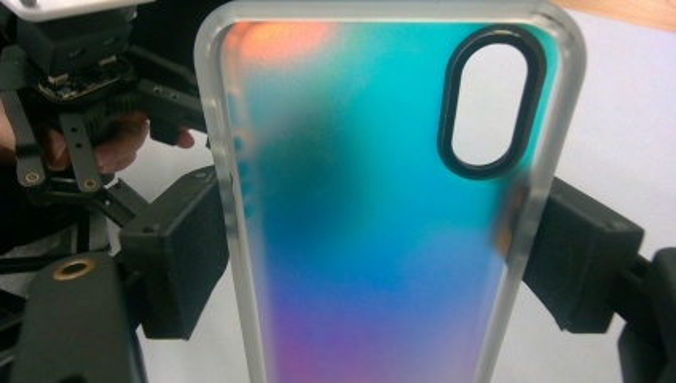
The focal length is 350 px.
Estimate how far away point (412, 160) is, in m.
0.073
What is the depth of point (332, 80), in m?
0.066
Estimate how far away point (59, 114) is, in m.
0.180
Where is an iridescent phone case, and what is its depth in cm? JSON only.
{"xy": [375, 240], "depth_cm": 8.2}
